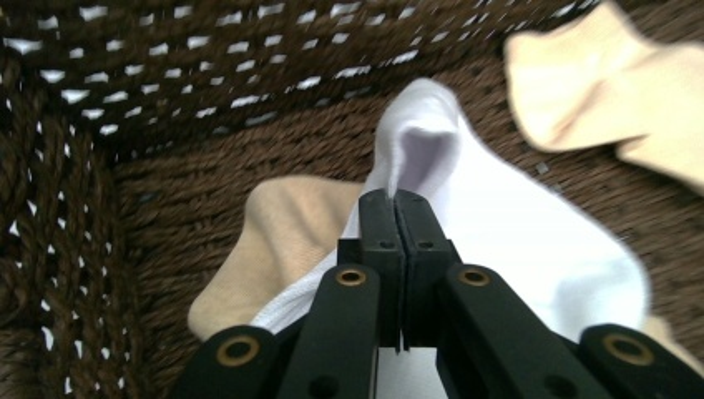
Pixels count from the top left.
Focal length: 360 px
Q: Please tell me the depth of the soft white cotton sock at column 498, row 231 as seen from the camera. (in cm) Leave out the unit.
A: 14.6
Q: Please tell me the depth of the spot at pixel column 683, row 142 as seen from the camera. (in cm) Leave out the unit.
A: 15.7
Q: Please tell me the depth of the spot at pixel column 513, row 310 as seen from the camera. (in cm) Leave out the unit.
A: 6.2
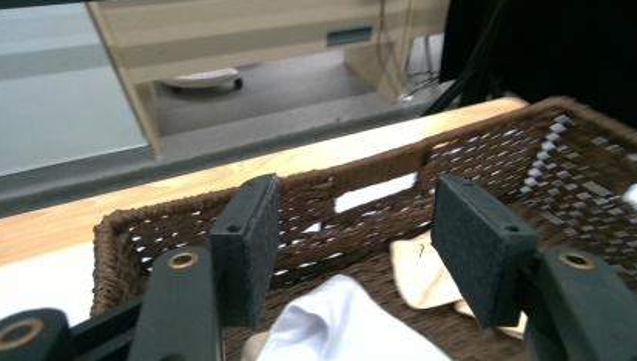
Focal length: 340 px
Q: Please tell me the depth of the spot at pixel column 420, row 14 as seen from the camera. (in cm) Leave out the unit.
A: 151.8
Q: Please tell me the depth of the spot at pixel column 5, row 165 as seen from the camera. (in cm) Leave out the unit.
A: 123.6
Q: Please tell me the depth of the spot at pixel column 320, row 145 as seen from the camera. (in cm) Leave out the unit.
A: 46.3
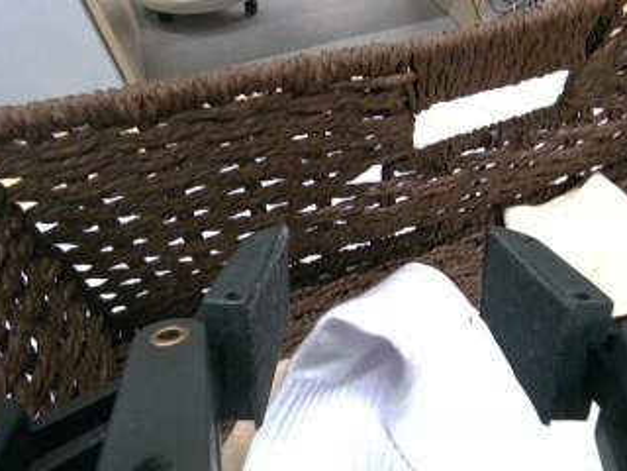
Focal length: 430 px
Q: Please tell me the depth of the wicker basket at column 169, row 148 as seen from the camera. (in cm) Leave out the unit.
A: 14.3
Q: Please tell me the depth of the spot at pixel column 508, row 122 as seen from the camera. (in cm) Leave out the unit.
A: 18.7
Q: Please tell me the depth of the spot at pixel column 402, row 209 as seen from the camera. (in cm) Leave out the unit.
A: 19.2
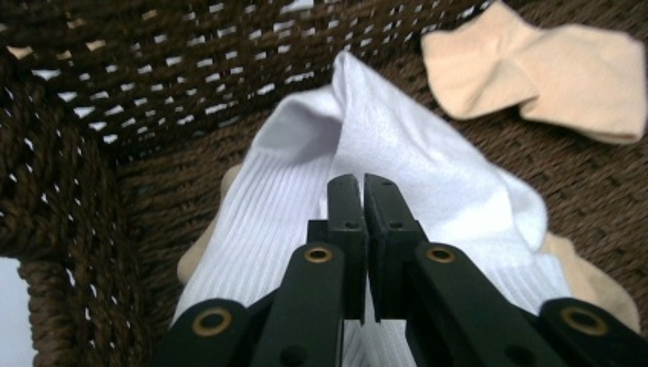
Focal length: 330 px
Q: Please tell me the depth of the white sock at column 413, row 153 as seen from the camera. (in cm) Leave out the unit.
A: 11.5
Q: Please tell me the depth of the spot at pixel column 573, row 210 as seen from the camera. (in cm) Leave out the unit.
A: 16.5
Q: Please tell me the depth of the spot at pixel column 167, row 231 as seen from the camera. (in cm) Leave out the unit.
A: 17.0
